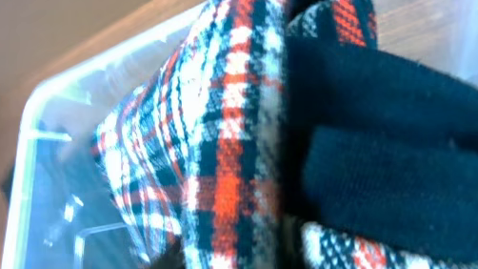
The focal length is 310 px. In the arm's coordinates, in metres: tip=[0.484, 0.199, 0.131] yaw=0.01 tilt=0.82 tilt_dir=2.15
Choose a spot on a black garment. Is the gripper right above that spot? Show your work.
Black garment: at (422, 171)
Where the gripper would land: (375, 211)
Error right in the picture ≈ 0.045 m
Error up in the picture ≈ 0.016 m
Picture right, in the arm's axes = (cos(yaw), sin(yaw)) = (cos(0.01), sin(0.01)) = (1.000, 0.010)
Picture up, in the arm's axes = (-sin(yaw), cos(yaw)) = (-0.010, 1.000)
Move = error right · picture right + error up · picture up = 0.045 · (1.000, 0.010) + 0.016 · (-0.010, 1.000) = (0.045, 0.016) m
New position = tip + move = (0.484, 0.199) + (0.045, 0.016) = (0.529, 0.215) m
Distance to move = √(0.045² + 0.016²) = 0.048 m
Lined up (within 0.02 m)? 0.048 ≥ 0.02, so no
